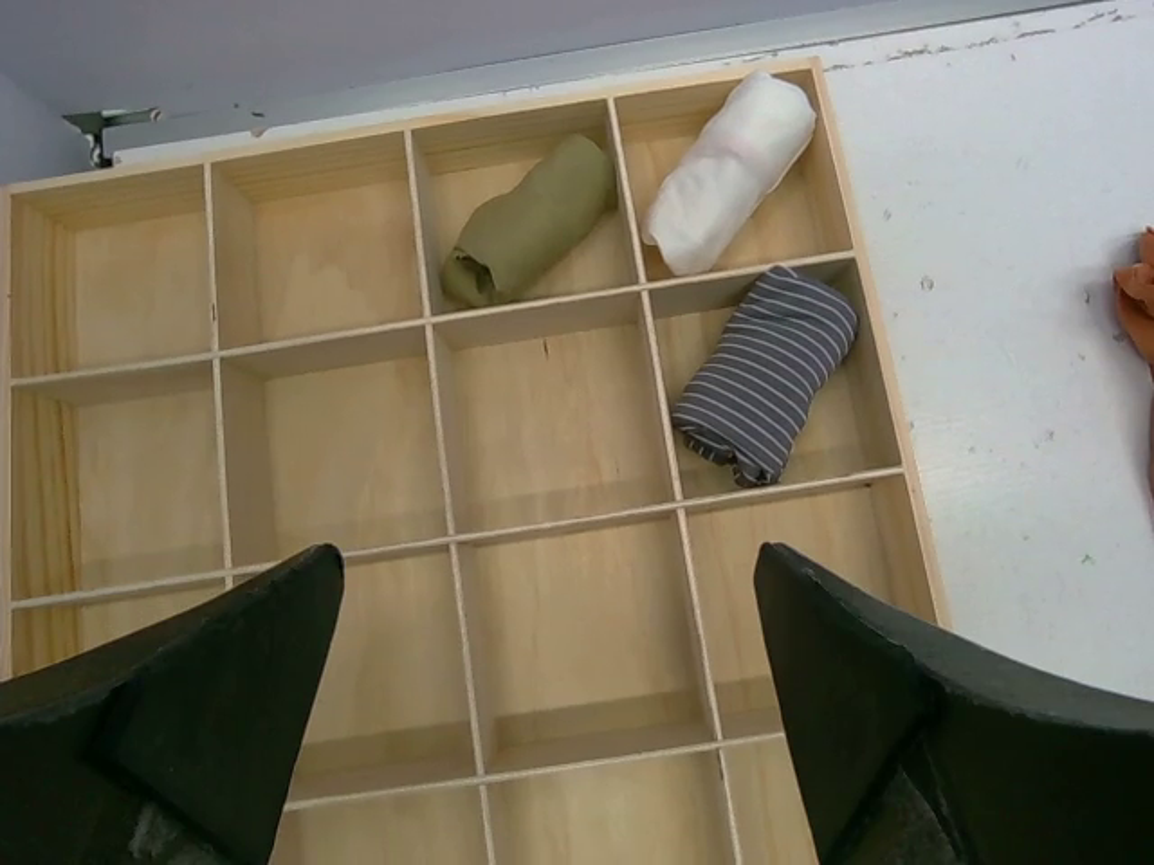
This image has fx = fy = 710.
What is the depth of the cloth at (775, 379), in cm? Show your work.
Real size ≈ 5.4 cm
Opposite edges: (718, 343), (811, 402)
Size in the image = sqrt((811 - 718)^2 + (402 - 343)^2) = 110 px
Depth = focal length * real size / size in the image = 710 * 5.4 / 110 = 34.9 cm
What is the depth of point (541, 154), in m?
0.399
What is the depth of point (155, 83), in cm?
42.7
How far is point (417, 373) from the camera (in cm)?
38.7
